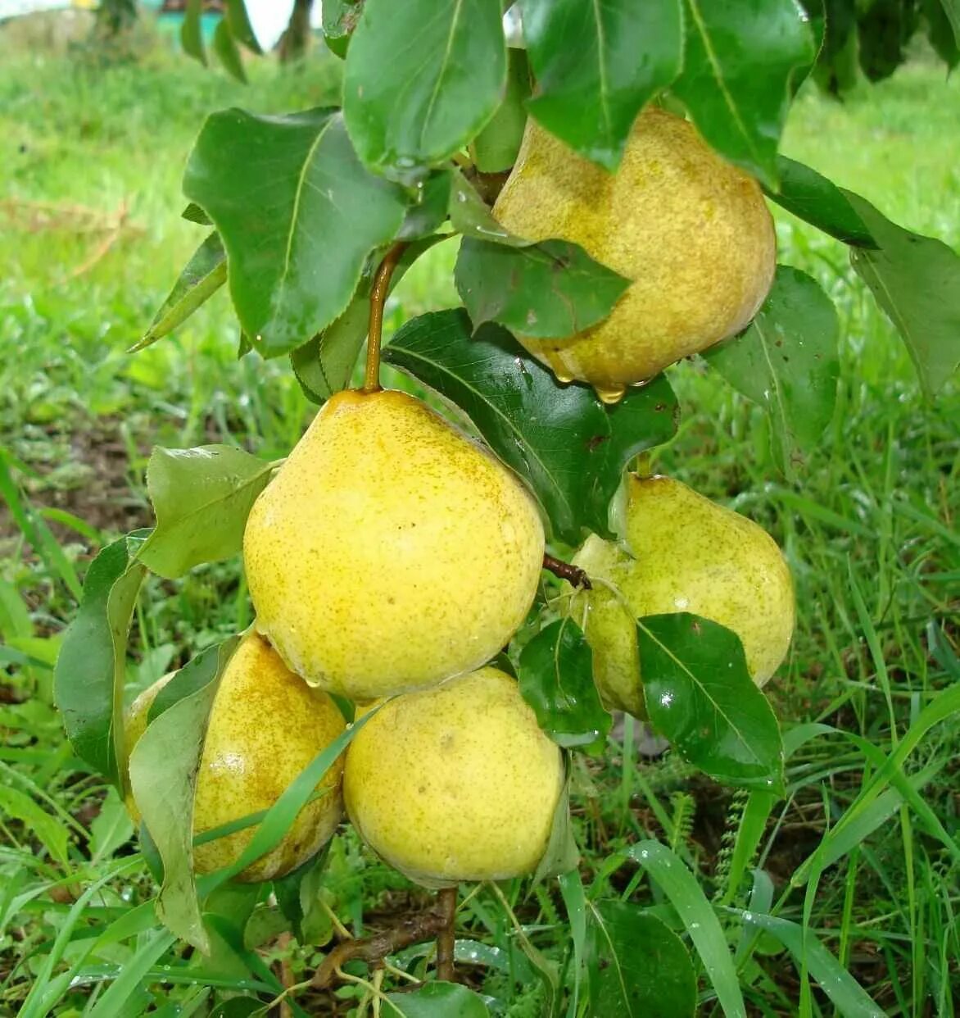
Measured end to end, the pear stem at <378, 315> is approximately 4.2 centimetres.
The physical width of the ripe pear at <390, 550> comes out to 7.7 centimetres.
